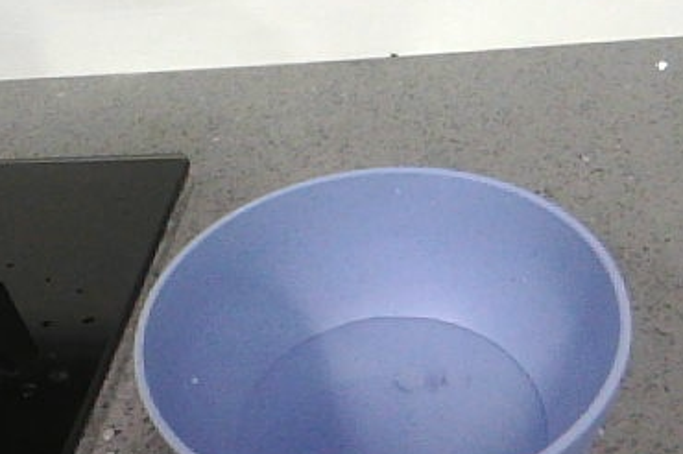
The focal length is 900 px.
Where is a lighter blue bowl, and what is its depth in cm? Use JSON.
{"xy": [381, 357], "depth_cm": 34.1}
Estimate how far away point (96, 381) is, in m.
0.366
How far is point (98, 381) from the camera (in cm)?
36.7
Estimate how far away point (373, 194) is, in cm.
33.0
